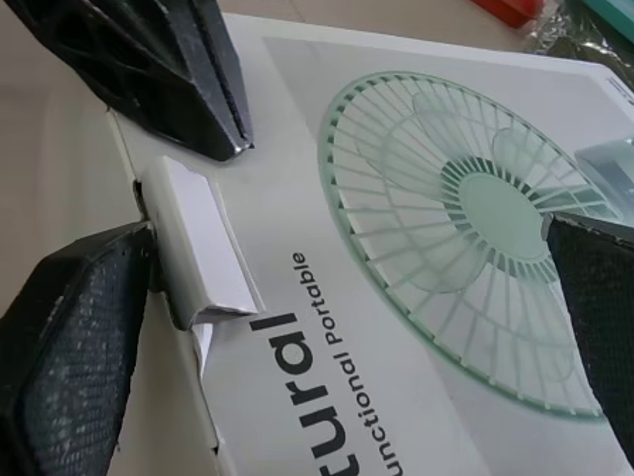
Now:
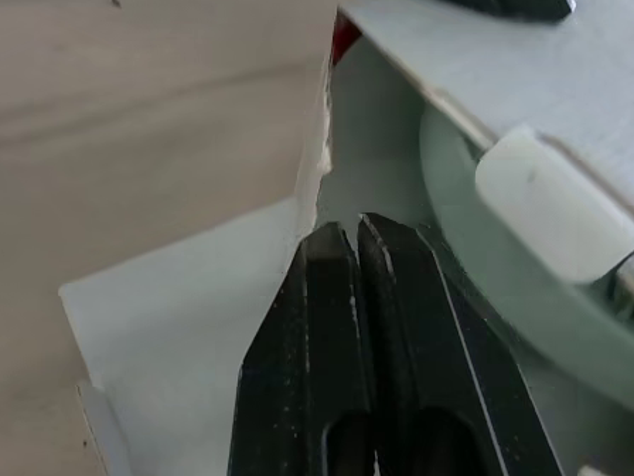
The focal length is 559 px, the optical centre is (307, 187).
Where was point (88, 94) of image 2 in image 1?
out of view
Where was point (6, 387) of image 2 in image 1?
out of view
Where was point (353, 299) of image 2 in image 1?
on the gripper
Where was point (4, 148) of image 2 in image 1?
out of view
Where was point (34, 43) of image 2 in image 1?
out of view
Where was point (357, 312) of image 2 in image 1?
on the gripper
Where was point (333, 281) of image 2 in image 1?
on the gripper
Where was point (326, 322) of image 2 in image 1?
on the gripper
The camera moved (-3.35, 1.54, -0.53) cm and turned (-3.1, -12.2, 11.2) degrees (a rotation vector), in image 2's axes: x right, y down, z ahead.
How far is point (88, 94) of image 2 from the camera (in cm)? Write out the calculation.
Match in image 1: out of view, so can't triangulate
Depth by eye ≈ 20.8 cm
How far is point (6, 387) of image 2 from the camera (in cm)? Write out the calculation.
Match in image 1: out of view, so can't triangulate
Depth by eye ≈ 14.2 cm
